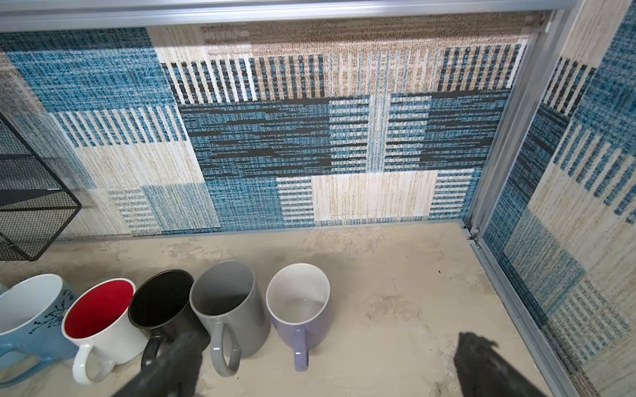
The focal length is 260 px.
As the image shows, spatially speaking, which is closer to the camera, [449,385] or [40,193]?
[449,385]

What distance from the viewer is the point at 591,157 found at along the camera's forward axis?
32.0 centimetres

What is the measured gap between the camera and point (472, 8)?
31.2cm

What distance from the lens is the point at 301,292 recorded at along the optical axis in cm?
42.4

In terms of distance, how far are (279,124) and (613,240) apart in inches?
19.00

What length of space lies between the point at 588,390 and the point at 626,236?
0.684 feet

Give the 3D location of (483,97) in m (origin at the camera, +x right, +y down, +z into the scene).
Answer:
(0.278, -0.158, 0.433)

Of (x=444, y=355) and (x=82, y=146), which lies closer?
(x=444, y=355)

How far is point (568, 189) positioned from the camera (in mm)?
355

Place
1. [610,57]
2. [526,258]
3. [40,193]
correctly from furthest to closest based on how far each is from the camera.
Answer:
[40,193]
[526,258]
[610,57]

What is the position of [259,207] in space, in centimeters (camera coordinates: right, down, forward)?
(-12.4, 1.8, 57.2)

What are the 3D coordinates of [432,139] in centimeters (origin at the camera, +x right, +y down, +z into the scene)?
(21.2, -10.1, 47.9)

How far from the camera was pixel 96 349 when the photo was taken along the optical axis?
1.126 feet

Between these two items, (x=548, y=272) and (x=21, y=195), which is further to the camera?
(x=21, y=195)

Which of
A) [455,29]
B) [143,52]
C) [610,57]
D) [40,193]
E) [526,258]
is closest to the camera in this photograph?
[610,57]

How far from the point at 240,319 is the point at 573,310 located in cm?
45.5

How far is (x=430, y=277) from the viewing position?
45.4cm

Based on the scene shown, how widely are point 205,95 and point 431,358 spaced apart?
0.51 m

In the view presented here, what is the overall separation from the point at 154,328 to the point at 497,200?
60.2 centimetres

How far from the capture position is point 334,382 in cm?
34.8

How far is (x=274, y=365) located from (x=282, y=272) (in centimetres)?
12.0

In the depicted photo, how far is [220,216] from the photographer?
1.914 ft

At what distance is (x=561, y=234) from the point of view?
369mm
